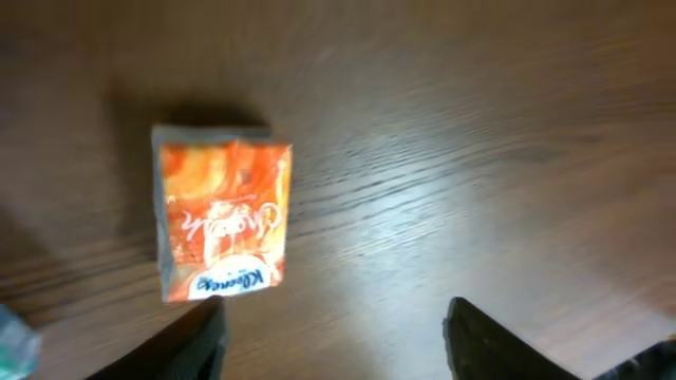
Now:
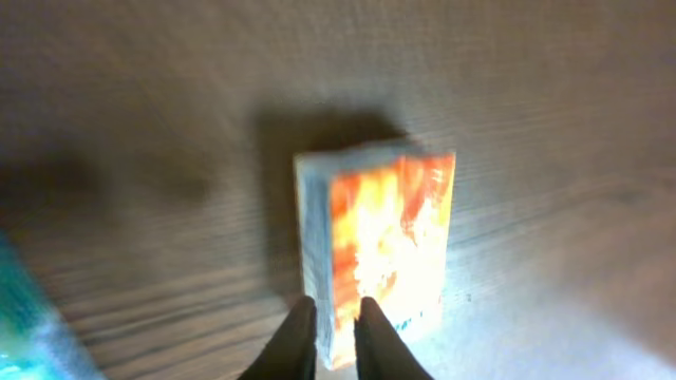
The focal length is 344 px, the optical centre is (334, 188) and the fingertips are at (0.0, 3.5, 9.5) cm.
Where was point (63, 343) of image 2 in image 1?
out of view
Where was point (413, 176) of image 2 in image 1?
[245, 157]
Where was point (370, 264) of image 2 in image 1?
[199, 220]
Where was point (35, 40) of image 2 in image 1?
out of view
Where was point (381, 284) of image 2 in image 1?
[213, 240]
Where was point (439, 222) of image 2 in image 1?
[275, 198]
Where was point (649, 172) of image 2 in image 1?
[558, 132]
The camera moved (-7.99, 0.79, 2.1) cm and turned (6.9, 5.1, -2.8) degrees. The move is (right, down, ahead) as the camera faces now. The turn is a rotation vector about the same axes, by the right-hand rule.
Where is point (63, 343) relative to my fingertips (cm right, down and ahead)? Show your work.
In image 1: out of view, so can't triangulate
Depth by eye ≈ 10.3 cm
Right of the camera = (x − centre x) × depth ÷ focal length = (63 − 334) × 10.3 ÷ 344 = -8.1 cm
Down from the camera = (y − centre y) × depth ÷ focal length = (343 − 188) × 10.3 ÷ 344 = 4.6 cm
Offset = (right, down, depth) − fingertips = (-8.1, 4.6, 10.3) − (0.0, 3.5, 9.5) = (-8.1, 1.1, 0.8) cm
Between the fingers? no
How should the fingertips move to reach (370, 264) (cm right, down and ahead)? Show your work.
In image 1: (199, 220)
Lens distortion: small
Without the rotation = (199, 220) rotated by (-6.9, -5.1, 2.8) degrees = (157, 257)
Disparity in x = 157 − 370 = -213 px
Pixels from centre = 157 − 334 = -177 px
Depth = (focal length × move right − pixels from centre × move ahead) ÷ disparity = (344 × (-7.99) − (-177) × 2.1) ÷ (-213) = (-2748.56 − (-371.7)) ÷ (-213) = -2376.86 ÷ (-213) = 11.2 cm
Right of the camera = (x − centre x) × depth ÷ focal length = (370 − 334) × 11.2 ÷ 344 = 1.2 cm
Down from the camera = (y − centre y) × depth ÷ focal length = (264 − 188) × 11.2 ÷ 344 = 2.5 cm
Offset = (right, down, depth) − fingertips = (1.2, 2.5, 11.2) − (0.0, 3.5, 9.5) = (1.2, -1.0, 1.7) cm
Between the fingers? no
